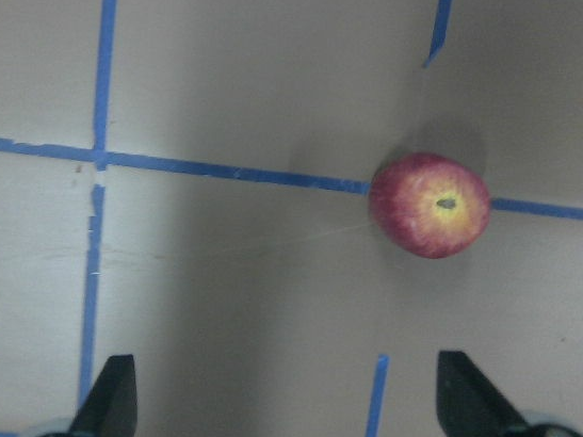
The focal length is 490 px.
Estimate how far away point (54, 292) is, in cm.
38.5
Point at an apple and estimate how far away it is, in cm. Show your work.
Pixel: (430, 204)
Endpoints: (377, 173), (479, 235)
Size in pixels = √((479 - 377)² + (235 - 173)²) = 119 px
Real size ≈ 8.0 cm
Depth = focal length · real size / size in pixels = 490 · 8.0 / 119 = 32.9 cm
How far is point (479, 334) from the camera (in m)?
0.41
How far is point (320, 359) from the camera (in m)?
0.41
